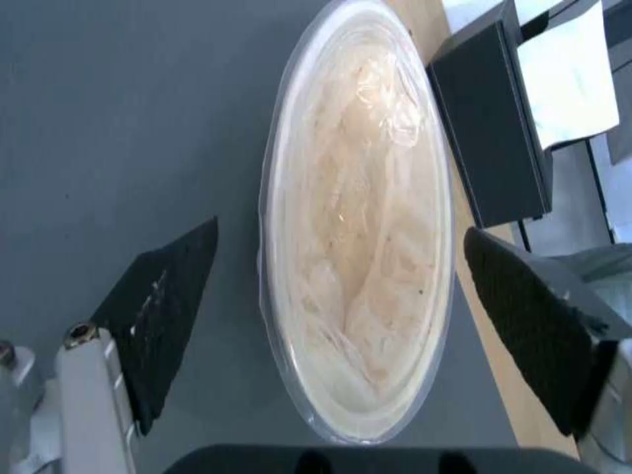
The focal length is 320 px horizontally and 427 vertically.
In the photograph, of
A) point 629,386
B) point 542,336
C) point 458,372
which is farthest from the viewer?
point 458,372

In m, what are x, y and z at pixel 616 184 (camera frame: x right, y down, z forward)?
(1.984, -0.266, 2.080)

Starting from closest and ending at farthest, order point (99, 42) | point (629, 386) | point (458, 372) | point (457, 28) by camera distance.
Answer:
point (629, 386) → point (99, 42) → point (458, 372) → point (457, 28)

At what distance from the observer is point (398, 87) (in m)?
0.236

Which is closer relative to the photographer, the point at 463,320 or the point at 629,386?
the point at 629,386

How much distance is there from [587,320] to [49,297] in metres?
0.182

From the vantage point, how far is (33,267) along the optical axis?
126 mm

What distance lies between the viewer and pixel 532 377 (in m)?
0.094

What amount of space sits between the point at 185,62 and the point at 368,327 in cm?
15.6

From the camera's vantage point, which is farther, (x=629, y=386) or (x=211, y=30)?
(x=211, y=30)

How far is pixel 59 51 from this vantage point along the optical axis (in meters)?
0.141

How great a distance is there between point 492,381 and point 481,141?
241mm

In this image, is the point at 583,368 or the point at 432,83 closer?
the point at 583,368

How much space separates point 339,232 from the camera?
0.697ft

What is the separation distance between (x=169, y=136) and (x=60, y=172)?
5.1 centimetres

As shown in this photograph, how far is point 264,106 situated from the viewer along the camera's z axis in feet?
0.713

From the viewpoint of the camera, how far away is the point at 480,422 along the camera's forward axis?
383mm

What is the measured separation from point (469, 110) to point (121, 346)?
435 mm

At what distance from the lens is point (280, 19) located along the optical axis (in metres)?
0.239

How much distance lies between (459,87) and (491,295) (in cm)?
35.3

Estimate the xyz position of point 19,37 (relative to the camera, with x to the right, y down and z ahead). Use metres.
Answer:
(-0.123, -0.062, 0.132)

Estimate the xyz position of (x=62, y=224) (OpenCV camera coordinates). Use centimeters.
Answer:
(-10.7, -0.4, 13.4)

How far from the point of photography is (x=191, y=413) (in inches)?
6.25
